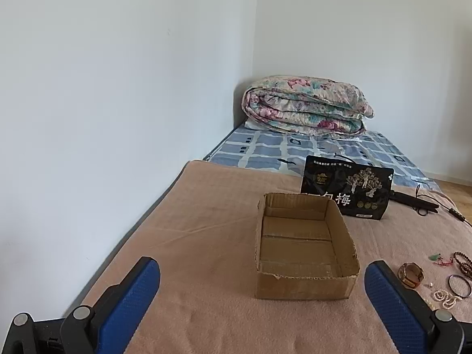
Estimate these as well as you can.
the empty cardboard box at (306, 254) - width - 0.193 meters.
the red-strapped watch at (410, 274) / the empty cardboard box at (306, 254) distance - 0.234 meters.
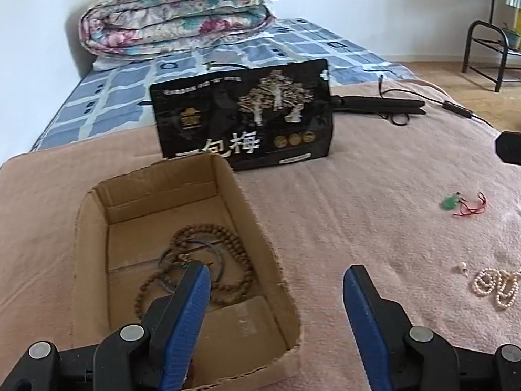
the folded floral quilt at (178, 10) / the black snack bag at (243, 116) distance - 0.841 meters.
